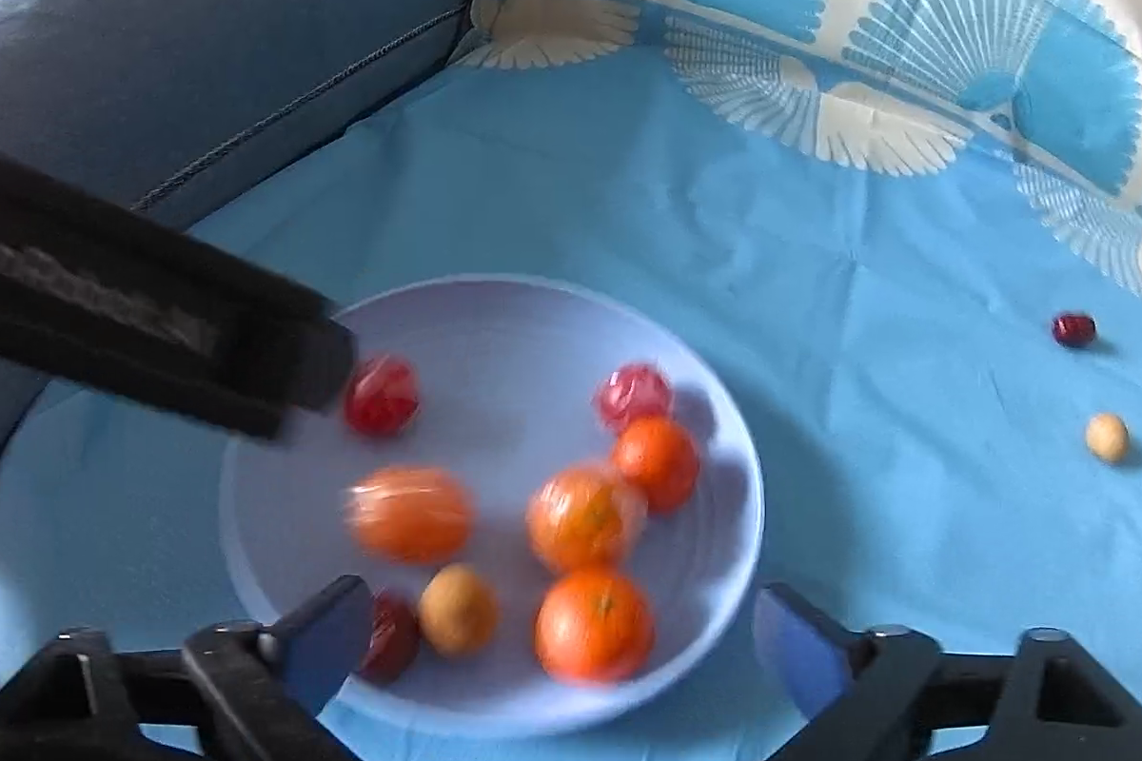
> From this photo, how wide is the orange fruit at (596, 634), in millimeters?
38
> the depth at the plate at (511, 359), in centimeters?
30.7
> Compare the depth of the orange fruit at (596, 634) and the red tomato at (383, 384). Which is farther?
red tomato
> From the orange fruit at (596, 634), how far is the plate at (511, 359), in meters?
0.137
